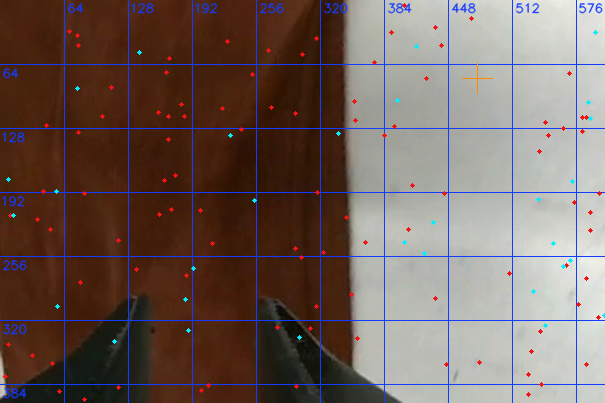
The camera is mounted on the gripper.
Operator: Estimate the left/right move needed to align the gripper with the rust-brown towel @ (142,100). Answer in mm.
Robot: 20 millimeters left
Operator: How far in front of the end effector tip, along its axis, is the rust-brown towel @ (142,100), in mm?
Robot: 96 millimeters
